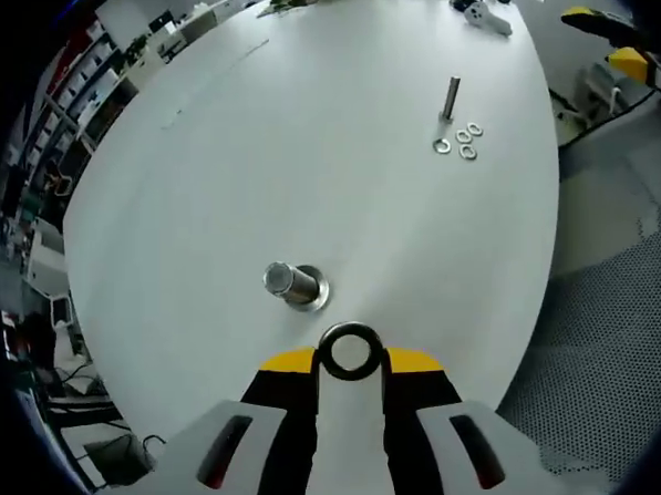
Question: Which one is closer to the lens, the point at <274, 141> or the point at <281, 225>, in this image?
Answer: The point at <281, 225>

Question: what is distance of the point at <463, 251> to the camera
Use millimetres. A rough figure will do. Spell it out.
Answer: One hundred seventy millimetres

Question: Work out how far the point at <408, 73> is from the camera's viewpoint. Use millimetres. A rough figure will do. Spell it out.
Answer: Two hundred forty-four millimetres

Question: Range to the point at <463, 318> in millimetres? A rough figure will do. Spell it out.
Answer: One hundred fifty-six millimetres

Question: Give me the range from the camera to the point at <494, 175>. Use millimetres. A rough figure will do. Spell it out.
Answer: One hundred eighty-three millimetres

Question: What is the true 3D distance from the point at <249, 339> to the point at <274, 141> in millimetres? A rough figure will do. Spell it out.
Answer: Two hundred five millimetres

Question: Distance from the point at <281, 225> to the point at <494, 175> in millimetres? A rough figure will do. Spell it out.
Answer: Two hundred twelve millimetres

